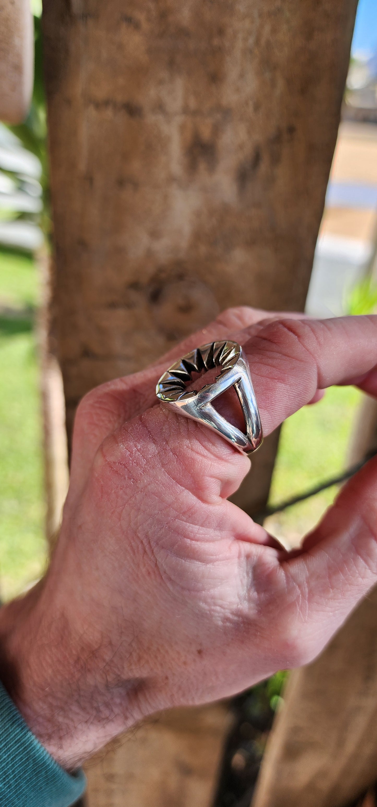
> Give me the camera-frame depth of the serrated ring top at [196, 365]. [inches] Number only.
5.5
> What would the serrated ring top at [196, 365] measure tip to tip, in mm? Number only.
20
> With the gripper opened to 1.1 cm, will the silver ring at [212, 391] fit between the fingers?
No
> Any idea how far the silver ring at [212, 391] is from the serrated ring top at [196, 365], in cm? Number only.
1.6
